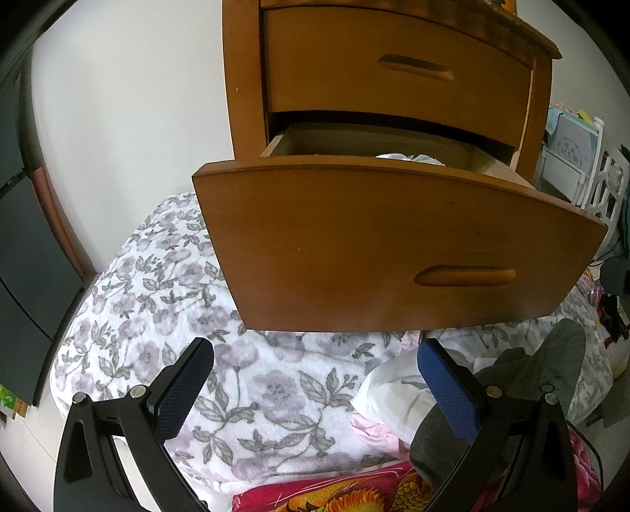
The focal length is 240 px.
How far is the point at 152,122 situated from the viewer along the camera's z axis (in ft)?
1.85

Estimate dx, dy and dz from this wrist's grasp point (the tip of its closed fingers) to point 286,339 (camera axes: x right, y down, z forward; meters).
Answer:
(-0.040, 0.062, 0.200)

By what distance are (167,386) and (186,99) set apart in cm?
81.1

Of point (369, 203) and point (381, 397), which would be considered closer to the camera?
point (369, 203)

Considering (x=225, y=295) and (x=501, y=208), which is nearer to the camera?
(x=501, y=208)

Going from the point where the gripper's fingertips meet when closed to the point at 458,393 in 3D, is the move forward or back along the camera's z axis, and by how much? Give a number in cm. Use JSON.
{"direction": "back", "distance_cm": 6.1}

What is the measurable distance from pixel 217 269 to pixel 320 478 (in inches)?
14.97

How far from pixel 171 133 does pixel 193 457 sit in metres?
0.86

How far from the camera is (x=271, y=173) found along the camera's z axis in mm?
110

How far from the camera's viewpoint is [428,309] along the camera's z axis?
0.626 ft

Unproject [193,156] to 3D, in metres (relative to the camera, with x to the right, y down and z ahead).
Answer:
(-0.402, -0.382, 0.668)

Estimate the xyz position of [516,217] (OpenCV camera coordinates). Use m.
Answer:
(0.135, -0.035, 0.116)

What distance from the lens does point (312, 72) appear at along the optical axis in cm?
22.4

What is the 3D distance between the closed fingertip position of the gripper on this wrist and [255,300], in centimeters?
7.1

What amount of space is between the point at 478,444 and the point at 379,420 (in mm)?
223

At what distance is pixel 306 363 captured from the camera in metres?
0.30

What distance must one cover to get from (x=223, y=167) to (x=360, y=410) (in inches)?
10.72

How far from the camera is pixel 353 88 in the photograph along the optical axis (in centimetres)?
23.8

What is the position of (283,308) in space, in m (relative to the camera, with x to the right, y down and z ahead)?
(-0.025, 0.031, 0.191)

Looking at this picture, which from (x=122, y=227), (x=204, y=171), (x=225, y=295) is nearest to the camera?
(x=204, y=171)

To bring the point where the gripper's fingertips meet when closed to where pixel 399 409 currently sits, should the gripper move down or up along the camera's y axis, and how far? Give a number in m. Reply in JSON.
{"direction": "down", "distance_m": 0.094}

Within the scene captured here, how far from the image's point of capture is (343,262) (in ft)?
0.50

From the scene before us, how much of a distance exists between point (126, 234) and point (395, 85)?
47.31 inches

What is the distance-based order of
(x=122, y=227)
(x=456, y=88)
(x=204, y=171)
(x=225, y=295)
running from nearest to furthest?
1. (x=204, y=171)
2. (x=456, y=88)
3. (x=225, y=295)
4. (x=122, y=227)

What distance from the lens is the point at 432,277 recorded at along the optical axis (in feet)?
0.53

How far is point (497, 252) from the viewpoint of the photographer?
5.52 inches

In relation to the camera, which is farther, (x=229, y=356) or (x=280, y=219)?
(x=229, y=356)
